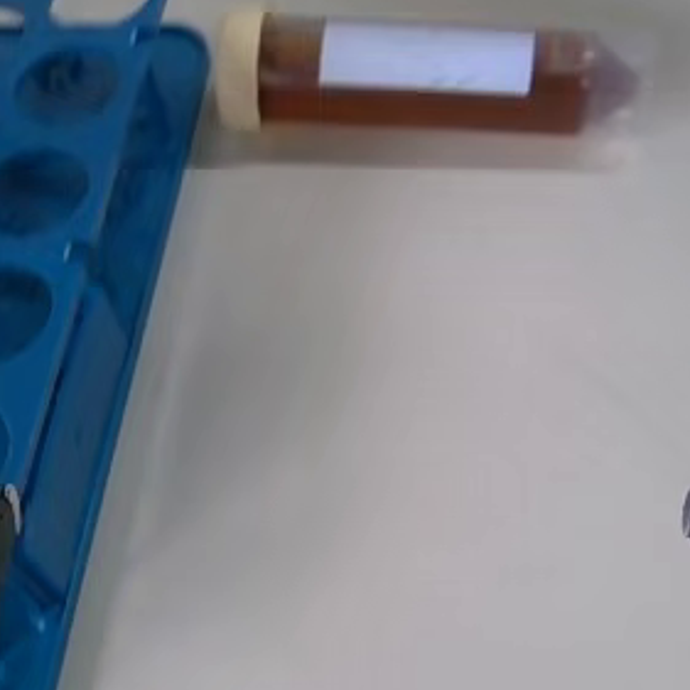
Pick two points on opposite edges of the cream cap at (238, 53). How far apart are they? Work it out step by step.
Real size ≈ 3.3 cm
Opposite edges: (234, 128), (242, 8)
Size in the image = √((242 - 234)² + (128 - 8)²) = 120 px
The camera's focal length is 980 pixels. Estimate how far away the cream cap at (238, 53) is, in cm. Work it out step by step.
Depth = focal length × real size / size in the image = 980 × 3.3 / 120 = 26.9 cm
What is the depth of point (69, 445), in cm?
21.5
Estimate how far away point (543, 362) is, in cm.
23.8
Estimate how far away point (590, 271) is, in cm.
24.9
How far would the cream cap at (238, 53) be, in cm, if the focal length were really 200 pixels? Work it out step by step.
Depth = focal length × real size / size in the image = 200 × 3.3 / 120 = 5.5 cm
